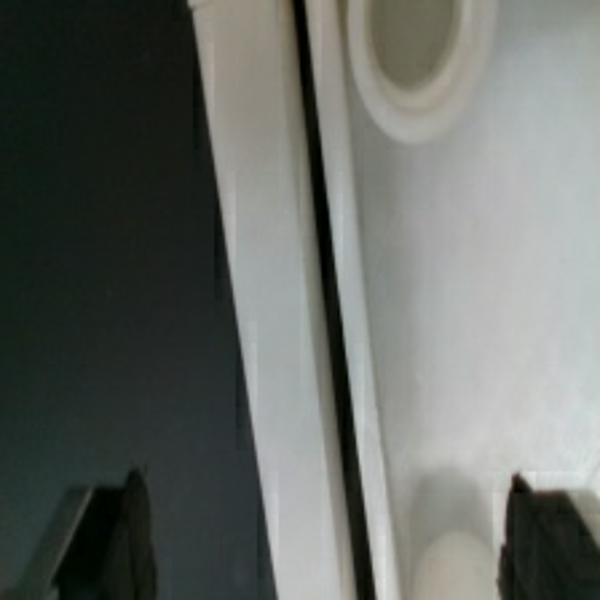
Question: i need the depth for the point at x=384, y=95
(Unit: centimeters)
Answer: 12.1 centimeters

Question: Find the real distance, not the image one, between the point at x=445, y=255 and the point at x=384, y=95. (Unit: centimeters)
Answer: 3.4 centimeters

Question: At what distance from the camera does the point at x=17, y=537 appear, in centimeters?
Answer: 18.3 centimeters

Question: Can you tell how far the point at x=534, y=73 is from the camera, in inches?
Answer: 4.6 inches

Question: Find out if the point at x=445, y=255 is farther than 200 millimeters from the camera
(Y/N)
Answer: N

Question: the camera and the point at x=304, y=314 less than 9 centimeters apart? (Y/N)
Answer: N

